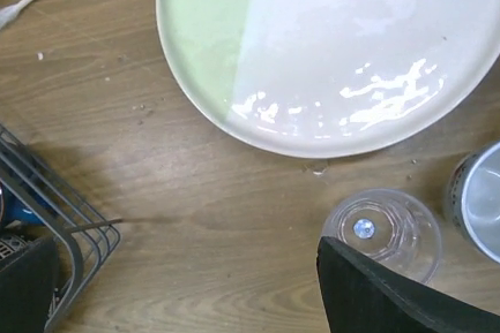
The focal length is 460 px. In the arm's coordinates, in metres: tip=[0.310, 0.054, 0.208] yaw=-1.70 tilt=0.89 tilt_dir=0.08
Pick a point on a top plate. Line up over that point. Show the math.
Top plate: pixel (325, 33)
Spot straight below the gripper: (261, 213)
Offset right in the image: about 0.046 m
Offset up in the image: about 0.111 m
Image right, in the arm's axes = (cos(yaw), sin(yaw)) = (cos(-1.70), sin(-1.70)) = (-0.129, -0.992)
Image up, in the arm's axes = (-sin(yaw), cos(yaw)) = (0.992, -0.129)
Move = offset right * image right + offset up * image up = 0.046 * (-0.129, -0.992) + 0.111 * (0.992, -0.129) = (0.104, -0.060) m
Target = tip + move = (0.310, 0.054) + (0.104, -0.060) = (0.414, -0.006) m
Length of the move = sqrt(0.104^2 + (-0.060)^2) = 0.120 m
Lined up before moving (within 0.02 m)? 0.120 >= 0.02, so no
